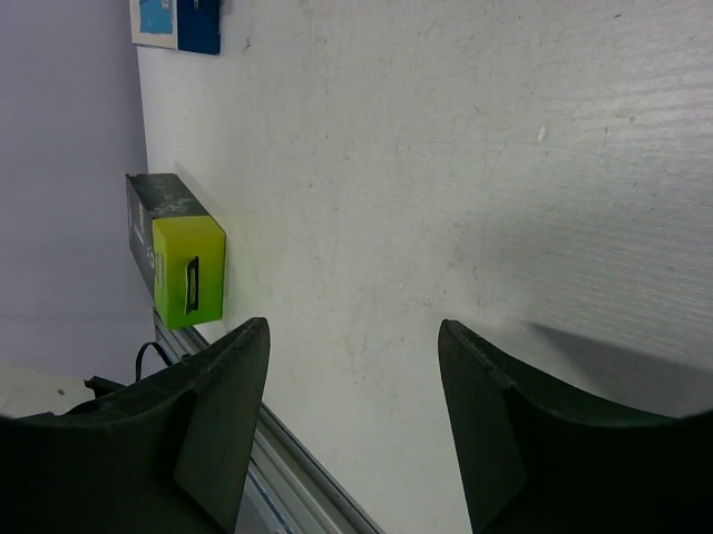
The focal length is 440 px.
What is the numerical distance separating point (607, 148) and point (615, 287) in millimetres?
41

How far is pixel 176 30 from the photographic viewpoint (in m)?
0.34

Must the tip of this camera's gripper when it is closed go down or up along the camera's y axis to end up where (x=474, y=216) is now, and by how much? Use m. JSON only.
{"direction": "up", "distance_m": 0.038}

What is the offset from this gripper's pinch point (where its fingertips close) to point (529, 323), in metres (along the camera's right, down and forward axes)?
(0.065, 0.002, 0.006)

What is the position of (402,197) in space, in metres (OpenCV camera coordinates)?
(0.022, -0.031, 0.201)

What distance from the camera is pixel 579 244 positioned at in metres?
0.14

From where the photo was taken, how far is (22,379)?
0.39m

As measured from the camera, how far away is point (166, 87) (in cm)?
51.5

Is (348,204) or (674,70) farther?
(348,204)

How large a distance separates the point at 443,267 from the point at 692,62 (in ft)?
0.34

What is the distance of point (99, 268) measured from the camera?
683 mm

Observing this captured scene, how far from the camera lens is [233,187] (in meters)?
0.38

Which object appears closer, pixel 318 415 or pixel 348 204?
pixel 348 204

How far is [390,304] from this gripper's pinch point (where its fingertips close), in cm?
7.2

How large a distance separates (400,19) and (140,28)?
0.37m

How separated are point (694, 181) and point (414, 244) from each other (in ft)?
0.35

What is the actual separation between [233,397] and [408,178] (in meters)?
0.13

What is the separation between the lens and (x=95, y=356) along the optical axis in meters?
0.70

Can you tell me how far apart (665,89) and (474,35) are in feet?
0.23

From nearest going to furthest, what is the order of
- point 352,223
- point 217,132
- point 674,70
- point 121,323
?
point 674,70 → point 352,223 → point 217,132 → point 121,323

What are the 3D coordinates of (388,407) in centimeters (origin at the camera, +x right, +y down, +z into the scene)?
(1.8, 7.5, 23.1)

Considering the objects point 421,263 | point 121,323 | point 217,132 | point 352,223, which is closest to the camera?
point 421,263

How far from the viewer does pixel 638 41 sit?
11.6cm

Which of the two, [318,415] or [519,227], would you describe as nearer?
[519,227]

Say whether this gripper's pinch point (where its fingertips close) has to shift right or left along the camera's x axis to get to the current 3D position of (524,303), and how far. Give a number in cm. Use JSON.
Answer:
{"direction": "right", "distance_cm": 6.3}

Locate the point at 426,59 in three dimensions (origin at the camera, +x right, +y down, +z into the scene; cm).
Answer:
(2.9, -8.5, 17.9)

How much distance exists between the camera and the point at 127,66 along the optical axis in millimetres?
651
